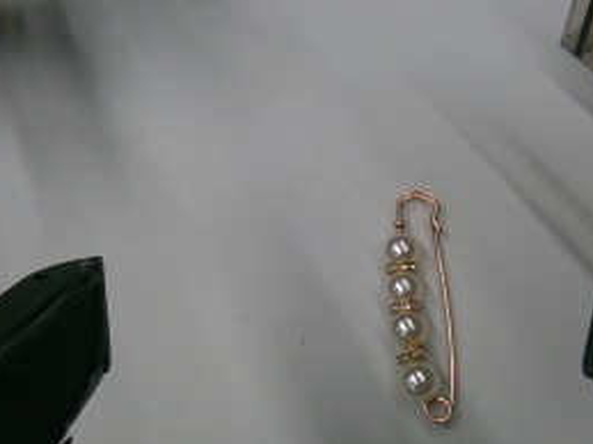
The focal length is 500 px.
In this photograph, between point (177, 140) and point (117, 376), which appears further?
point (177, 140)

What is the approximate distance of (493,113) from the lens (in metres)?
0.186

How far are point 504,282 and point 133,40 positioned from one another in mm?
208

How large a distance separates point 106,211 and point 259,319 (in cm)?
8.4

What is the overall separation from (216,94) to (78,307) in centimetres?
16.4

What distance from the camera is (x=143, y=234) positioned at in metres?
0.196

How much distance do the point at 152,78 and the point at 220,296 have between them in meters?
0.119

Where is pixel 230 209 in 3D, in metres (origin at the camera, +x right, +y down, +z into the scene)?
(-0.026, -0.005, 0.192)

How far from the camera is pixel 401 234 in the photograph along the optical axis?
0.171 m

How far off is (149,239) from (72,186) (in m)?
0.051

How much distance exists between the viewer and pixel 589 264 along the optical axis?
0.504ft

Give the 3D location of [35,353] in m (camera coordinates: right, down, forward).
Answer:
(-0.033, 0.017, 0.063)

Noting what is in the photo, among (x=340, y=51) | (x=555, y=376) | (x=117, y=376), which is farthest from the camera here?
(x=340, y=51)

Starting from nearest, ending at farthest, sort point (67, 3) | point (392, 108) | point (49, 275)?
point (49, 275) → point (392, 108) → point (67, 3)

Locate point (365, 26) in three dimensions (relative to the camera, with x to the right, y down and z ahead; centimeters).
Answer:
(3.0, -8.6, 22.2)

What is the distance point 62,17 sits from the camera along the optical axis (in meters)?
0.276

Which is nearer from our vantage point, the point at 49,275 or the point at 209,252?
the point at 49,275

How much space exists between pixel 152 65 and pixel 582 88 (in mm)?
186

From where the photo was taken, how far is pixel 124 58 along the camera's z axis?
9.76 inches

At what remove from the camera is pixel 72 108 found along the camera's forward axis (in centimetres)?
23.9

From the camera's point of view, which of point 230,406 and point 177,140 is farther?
point 177,140

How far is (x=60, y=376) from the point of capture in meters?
0.068

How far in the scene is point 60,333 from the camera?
6.8cm
